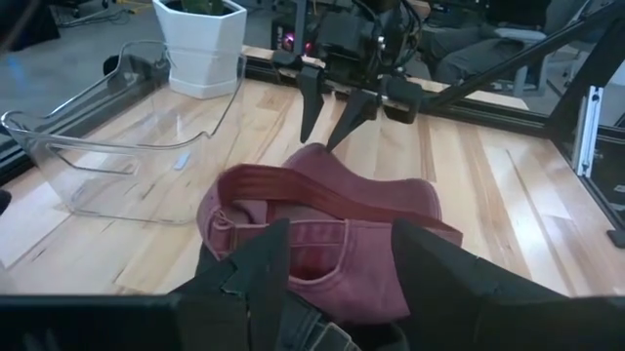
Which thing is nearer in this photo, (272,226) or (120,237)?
(272,226)

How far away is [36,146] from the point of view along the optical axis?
0.876 feet

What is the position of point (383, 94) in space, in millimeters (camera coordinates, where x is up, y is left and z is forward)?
(96, -78, 358)

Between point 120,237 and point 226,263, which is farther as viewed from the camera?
point 120,237

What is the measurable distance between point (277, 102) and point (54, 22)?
339.8 cm

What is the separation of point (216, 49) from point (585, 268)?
57.3 centimetres

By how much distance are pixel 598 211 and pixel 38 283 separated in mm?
651

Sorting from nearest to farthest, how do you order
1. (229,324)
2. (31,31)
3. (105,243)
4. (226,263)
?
1. (229,324)
2. (226,263)
3. (105,243)
4. (31,31)

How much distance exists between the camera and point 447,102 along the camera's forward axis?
1.941 ft

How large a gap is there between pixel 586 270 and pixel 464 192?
0.501ft

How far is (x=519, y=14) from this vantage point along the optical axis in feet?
5.69

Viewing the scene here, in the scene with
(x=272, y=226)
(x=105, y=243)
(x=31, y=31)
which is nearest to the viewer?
(x=272, y=226)

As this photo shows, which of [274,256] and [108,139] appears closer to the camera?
[274,256]

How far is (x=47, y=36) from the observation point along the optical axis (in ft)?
9.04

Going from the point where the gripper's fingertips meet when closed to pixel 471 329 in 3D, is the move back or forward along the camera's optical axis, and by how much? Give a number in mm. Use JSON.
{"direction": "back", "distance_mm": 47}

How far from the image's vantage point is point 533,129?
58.2 cm

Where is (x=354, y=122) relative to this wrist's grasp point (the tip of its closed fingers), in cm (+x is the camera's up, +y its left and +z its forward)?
(8.4, -3.5, 25.7)

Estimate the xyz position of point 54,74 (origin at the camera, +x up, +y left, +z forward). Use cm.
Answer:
(77.0, 192.2, 230.9)

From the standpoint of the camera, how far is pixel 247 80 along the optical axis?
63.5 centimetres

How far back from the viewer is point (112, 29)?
3138 mm

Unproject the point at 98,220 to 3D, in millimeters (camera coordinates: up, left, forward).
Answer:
(-44, 224, 324)

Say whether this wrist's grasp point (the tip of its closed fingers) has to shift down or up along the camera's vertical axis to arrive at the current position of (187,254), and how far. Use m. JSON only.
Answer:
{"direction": "down", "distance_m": 0.055}

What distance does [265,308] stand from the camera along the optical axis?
72 mm

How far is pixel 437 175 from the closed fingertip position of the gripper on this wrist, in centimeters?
38.7

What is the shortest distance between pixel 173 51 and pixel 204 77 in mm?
61

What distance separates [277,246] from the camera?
0.08m

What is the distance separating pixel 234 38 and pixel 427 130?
36.4 cm
